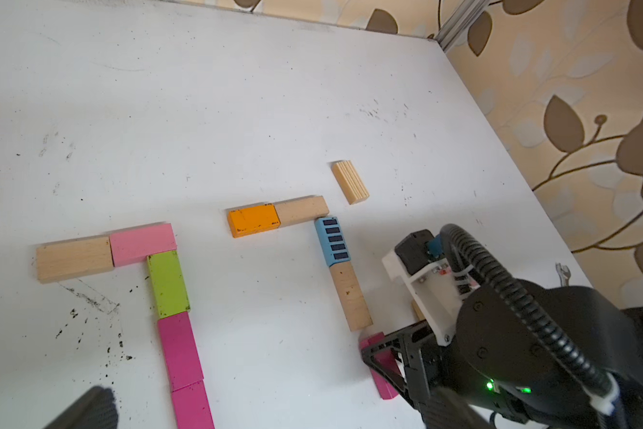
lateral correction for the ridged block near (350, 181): right
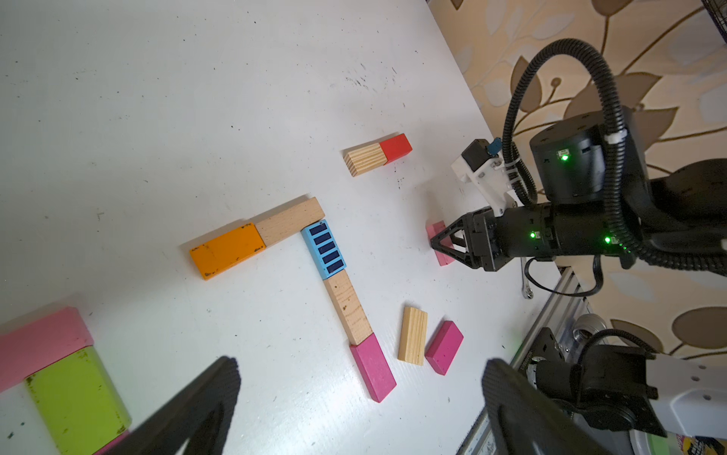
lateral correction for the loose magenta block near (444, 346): right
